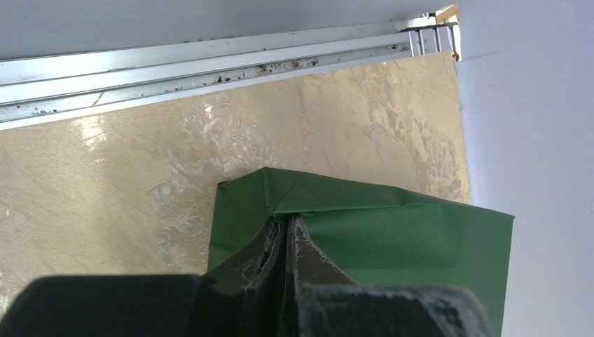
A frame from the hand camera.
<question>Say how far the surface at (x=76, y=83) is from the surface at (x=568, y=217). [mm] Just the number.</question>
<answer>446</answer>
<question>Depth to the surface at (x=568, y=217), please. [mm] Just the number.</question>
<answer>308</answer>
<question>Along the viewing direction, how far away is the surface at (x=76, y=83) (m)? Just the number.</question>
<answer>0.188</answer>
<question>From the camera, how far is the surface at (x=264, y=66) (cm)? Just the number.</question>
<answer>25.0</answer>
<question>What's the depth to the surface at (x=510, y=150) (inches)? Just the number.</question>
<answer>13.3</answer>
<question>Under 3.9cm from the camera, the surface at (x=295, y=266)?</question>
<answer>No</answer>
